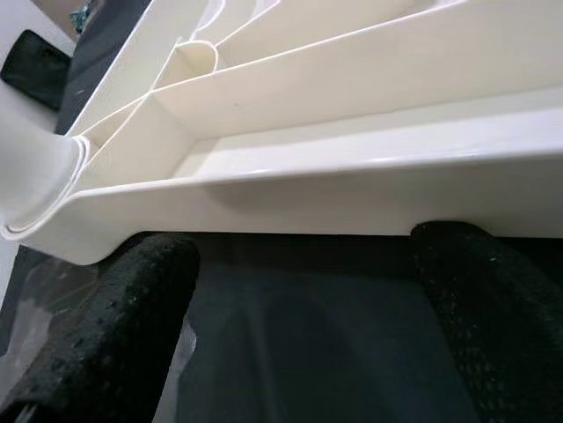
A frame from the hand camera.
Q1. I'd like the distance from the camera to point (391, 193). Use a full sentence.
A1. Seen from the camera, point (391, 193) lies at a depth of 8.2 cm.

Q2. Checking: how far is point (111, 231) from my camera right now? Use a full sentence.
A2. The camera is separated from point (111, 231) by 15.5 cm.

Q3. Now find how far point (164, 170) is from point (90, 305). Use a full sentence.
A3. As the crow flies, point (90, 305) to point (164, 170) is 13.0 cm.

Q4. Relative to the camera, is point (303, 123) farther off than point (90, 305)?
A4. Yes.

Q5. Guess how far point (164, 170) is from the lens. Use a full sentence.
A5. From the look of it, point (164, 170) is 18.4 cm from the camera.

Q6. More than 3.7 cm between the camera and point (149, 263)?
A6. Yes.

Q7. In this picture, how far from the camera is point (399, 395)? Use a full sentence.
A7. From the viewpoint of this photo, point (399, 395) is 8.9 cm away.

